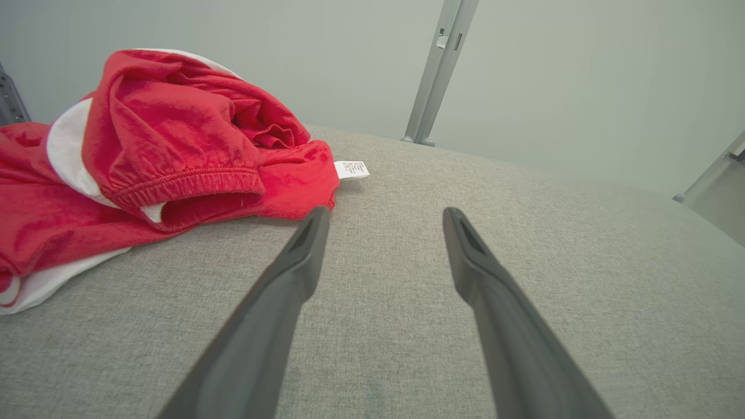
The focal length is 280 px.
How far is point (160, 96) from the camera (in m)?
0.175
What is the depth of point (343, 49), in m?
0.624
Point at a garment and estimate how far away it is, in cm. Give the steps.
Position in the image: (162, 151)
Opposite edges: (109, 57), (167, 238)
Span in the image = √((167 - 109)² + (238 - 57)²) = 190 px
Real span ≈ 12.1 cm
Depth = focal length × real span / span in the image = 280 × 12.1 / 190 = 17.8 cm
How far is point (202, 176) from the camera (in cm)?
18.3
